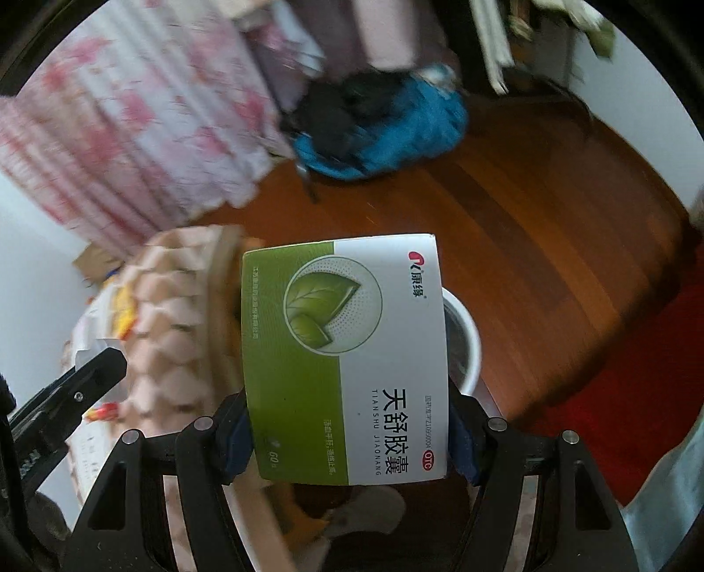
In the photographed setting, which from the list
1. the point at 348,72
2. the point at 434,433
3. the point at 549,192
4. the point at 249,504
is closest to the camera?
the point at 434,433

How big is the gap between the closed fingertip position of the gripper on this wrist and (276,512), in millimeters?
278

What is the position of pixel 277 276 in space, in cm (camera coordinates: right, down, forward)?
(-2.5, -0.8, 9.1)

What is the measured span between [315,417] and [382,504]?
0.560 metres

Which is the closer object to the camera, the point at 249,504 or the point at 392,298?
the point at 392,298

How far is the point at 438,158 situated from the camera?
0.857m

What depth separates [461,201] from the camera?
764mm

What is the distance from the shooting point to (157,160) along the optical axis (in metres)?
0.743

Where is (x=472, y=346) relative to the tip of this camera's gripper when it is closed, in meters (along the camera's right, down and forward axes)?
(0.172, 0.030, 0.225)

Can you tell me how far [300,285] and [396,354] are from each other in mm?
38

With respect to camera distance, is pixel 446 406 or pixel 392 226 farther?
pixel 392 226

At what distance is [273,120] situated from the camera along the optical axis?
87.5 cm

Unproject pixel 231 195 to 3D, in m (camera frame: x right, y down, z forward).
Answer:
(-0.483, -0.423, 0.975)

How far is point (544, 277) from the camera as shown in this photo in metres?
0.607

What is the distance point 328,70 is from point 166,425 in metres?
1.091

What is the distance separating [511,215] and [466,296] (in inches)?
12.68

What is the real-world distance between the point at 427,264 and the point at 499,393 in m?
0.611

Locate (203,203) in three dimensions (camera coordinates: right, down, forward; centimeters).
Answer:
(-65.2, -42.7, 103.1)

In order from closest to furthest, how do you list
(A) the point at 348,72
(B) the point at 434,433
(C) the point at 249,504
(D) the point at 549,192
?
1. (B) the point at 434,433
2. (C) the point at 249,504
3. (D) the point at 549,192
4. (A) the point at 348,72

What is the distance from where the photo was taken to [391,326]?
84mm

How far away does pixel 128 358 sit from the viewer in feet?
1.016

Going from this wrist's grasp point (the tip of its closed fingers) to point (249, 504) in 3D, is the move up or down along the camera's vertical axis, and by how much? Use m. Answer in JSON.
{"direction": "down", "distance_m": 0.203}

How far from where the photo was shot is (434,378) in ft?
0.267

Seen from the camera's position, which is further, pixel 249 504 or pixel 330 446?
pixel 249 504

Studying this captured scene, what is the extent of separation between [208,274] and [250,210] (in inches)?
25.84

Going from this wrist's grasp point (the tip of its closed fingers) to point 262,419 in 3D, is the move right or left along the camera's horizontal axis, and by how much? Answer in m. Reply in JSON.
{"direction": "left", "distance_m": 0.032}

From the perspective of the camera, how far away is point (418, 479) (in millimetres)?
77
